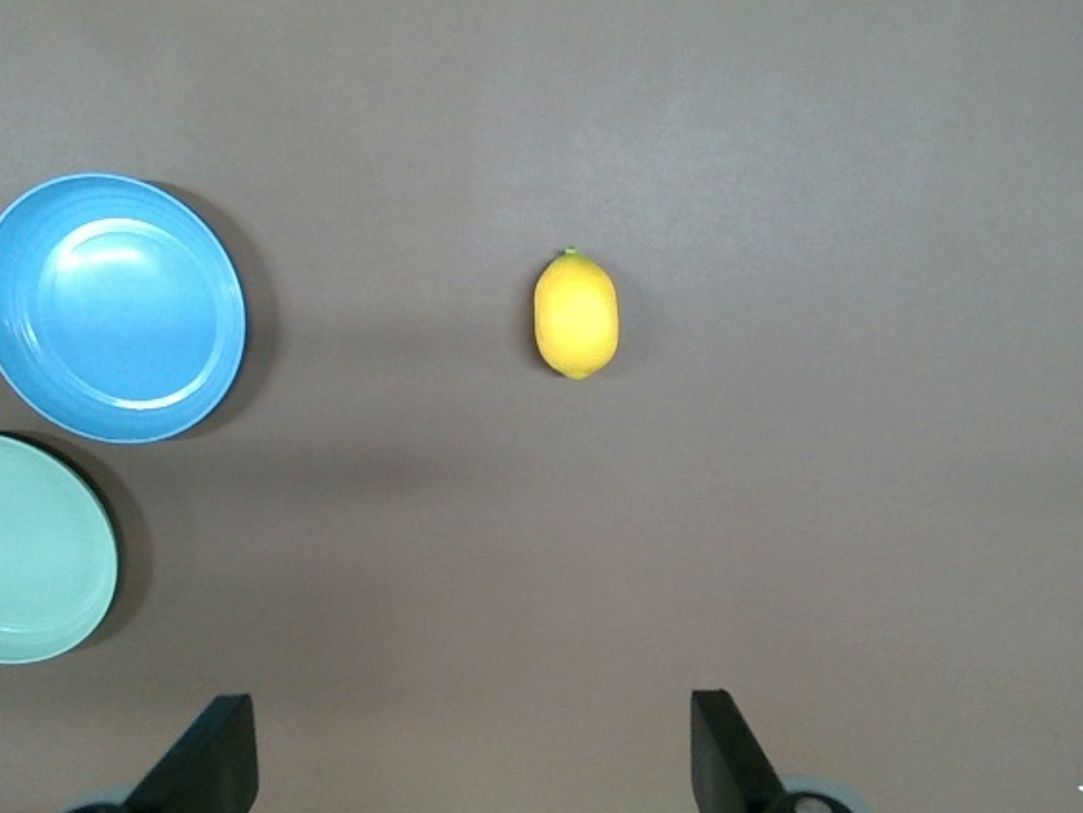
**Between the lemon and the blue plate at (x=108, y=294), which one has the shorter length in reality?**
the lemon

**quick one: does the blue plate at (x=108, y=294) move right or left to get to the lemon?**
right

